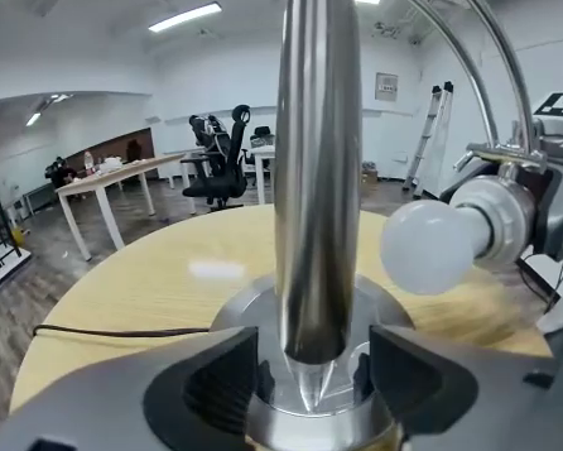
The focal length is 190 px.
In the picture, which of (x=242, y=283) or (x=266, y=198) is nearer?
(x=242, y=283)

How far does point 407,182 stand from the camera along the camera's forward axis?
2.934 metres

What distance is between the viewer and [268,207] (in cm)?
41.4

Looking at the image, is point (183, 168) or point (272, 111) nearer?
point (183, 168)

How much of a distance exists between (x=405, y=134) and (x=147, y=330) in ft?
14.347

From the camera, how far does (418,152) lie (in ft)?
8.508

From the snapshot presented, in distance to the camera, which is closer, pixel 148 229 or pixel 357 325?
pixel 357 325

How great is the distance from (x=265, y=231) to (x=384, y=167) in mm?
4066

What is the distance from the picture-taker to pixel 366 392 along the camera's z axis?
0.077m

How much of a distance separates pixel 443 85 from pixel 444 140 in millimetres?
978

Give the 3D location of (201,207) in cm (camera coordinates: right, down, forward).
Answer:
(-105.3, -23.3, 247.5)

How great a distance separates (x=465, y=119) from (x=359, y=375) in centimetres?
323.7

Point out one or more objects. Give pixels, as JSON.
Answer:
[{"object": "white bulb", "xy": [438, 246]}]

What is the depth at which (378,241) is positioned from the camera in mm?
273

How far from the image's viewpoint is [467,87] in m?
1.501

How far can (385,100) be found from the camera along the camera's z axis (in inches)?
117.94

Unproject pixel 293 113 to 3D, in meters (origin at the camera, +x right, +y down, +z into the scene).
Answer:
(0.005, -0.060, 0.094)

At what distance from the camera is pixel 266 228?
337 millimetres
